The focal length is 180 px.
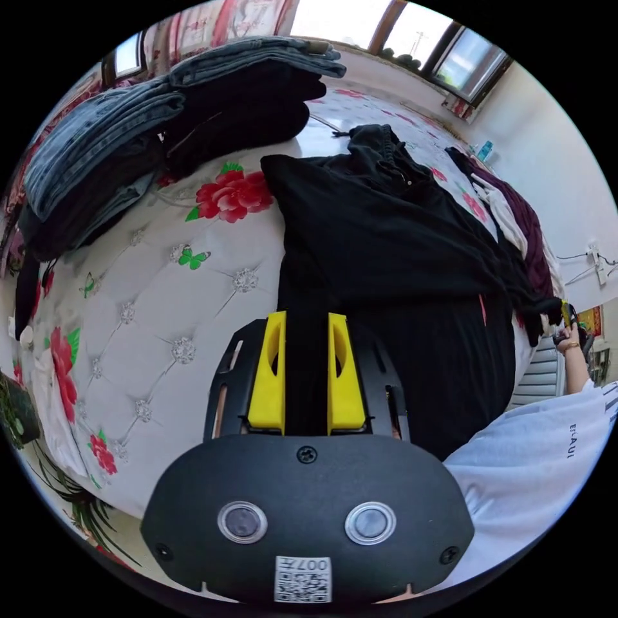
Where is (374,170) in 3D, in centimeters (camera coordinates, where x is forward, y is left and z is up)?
(35.0, -15.6, 35.6)

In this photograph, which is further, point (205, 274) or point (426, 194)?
point (426, 194)

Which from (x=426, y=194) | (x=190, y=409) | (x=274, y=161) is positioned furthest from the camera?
(x=426, y=194)

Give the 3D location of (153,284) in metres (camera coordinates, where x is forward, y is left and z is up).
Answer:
(0.243, 0.277, 0.052)

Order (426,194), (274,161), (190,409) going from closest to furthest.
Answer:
1. (190,409)
2. (274,161)
3. (426,194)

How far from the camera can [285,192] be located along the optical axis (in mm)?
273

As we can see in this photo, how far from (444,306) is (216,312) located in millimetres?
420

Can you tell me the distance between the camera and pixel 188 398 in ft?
0.719

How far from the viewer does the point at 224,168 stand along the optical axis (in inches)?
12.65

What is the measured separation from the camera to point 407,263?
0.986 ft

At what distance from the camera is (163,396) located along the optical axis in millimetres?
211

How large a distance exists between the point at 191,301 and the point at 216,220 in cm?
16.1

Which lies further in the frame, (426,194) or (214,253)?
(426,194)

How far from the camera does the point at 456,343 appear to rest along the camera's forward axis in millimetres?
298

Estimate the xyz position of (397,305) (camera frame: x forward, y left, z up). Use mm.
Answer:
(285, -145, 15)

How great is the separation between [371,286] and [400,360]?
0.130 m

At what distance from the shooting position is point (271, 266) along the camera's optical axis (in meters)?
0.283

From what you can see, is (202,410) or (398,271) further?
(398,271)

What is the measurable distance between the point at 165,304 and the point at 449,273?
0.557 metres

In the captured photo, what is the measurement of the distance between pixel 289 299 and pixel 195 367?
0.176 m

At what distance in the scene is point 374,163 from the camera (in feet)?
1.171

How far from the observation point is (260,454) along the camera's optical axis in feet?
0.151

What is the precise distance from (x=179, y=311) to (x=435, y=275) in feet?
1.561
